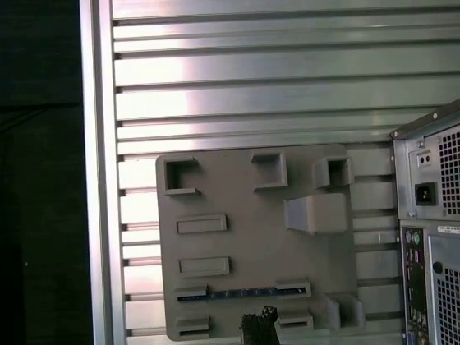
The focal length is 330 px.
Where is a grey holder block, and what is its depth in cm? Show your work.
Position in the image: (315, 213)
Edges: (315, 195), (317, 233)
Span in the image = √((317 - 315)² + (233 - 195)²) = 38 px
True span ≈ 2.7 cm
Depth = focal length · true span / span in the image = 330 · 2.7 / 38 = 23.4 cm
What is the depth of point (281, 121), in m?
0.378
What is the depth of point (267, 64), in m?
0.379
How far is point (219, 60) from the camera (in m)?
0.379
